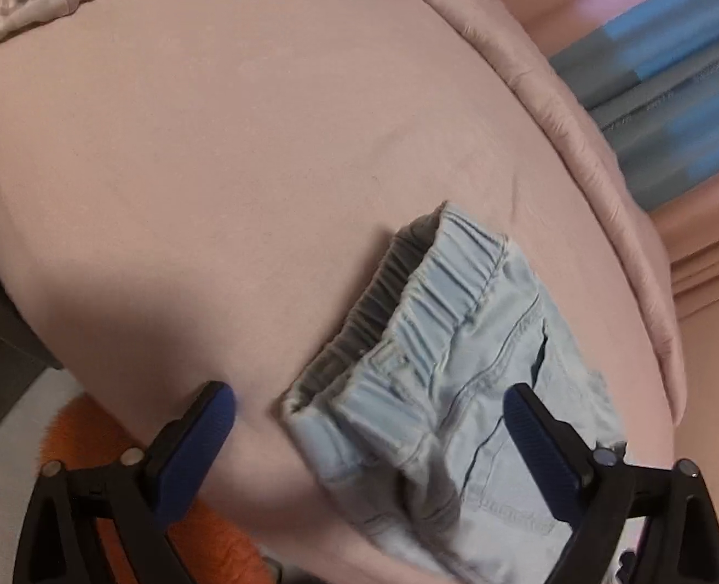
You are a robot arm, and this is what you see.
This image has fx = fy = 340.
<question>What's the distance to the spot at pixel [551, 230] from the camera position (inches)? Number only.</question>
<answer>13.2</answer>
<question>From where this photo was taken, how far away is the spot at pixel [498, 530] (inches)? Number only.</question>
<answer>4.9</answer>
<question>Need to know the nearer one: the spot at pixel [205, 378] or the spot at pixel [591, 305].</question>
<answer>spot at pixel [205, 378]</answer>
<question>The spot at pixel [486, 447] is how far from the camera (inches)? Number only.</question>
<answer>5.2</answer>
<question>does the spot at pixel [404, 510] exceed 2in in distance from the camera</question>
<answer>Yes.</answer>
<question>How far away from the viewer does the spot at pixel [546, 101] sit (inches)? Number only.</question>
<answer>20.9</answer>
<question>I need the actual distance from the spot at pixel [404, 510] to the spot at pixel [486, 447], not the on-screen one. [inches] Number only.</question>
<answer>1.8</answer>
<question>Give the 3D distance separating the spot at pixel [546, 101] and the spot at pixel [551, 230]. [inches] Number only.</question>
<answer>16.1</answer>
